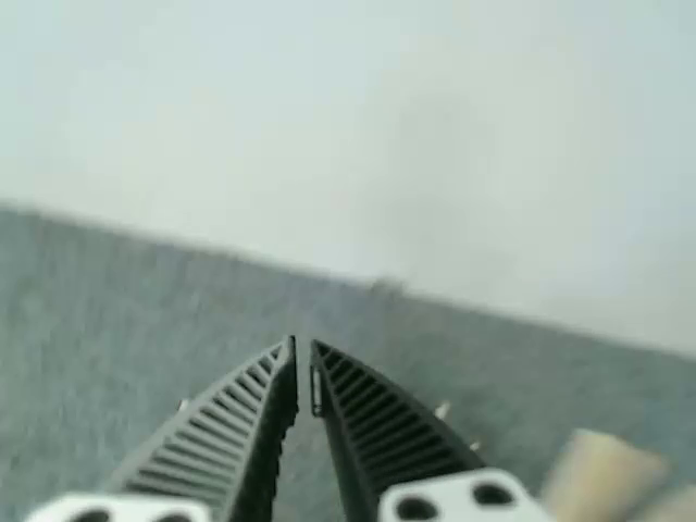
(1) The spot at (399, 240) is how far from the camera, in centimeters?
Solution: 42.2
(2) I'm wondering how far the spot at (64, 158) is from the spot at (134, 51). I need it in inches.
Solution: 5.7
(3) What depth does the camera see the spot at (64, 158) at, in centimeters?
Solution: 40.5
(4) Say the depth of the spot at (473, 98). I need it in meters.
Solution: 0.300
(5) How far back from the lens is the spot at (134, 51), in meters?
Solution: 0.311
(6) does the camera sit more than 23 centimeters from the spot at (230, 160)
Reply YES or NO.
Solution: YES
